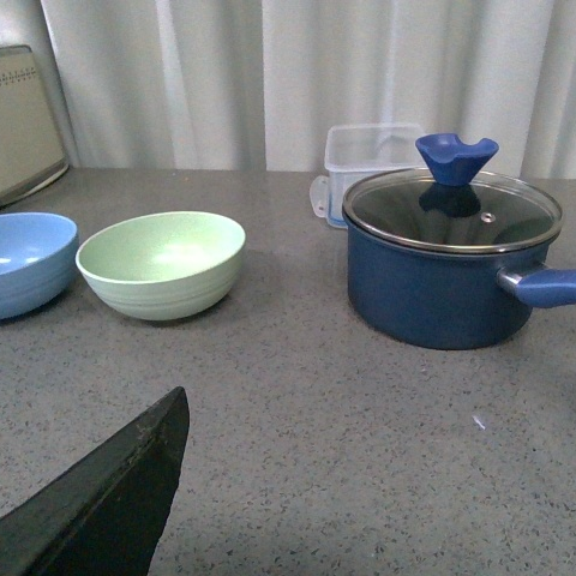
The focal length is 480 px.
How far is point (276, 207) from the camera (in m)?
0.608
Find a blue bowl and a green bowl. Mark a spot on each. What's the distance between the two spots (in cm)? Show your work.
Blue bowl: at (10, 287), depth ≈ 35.6 cm
Green bowl: at (167, 264), depth ≈ 44.1 cm
Offset in the image plane ≈ 9.2 cm
Depth offset = 44.1 − 35.6 = 8.5 cm
Total distance = √(offset in the image plane² + depth offset²) = √(9.2² + 8.5²) = 12.5 cm
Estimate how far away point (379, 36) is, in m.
0.636
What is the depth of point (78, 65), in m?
0.659
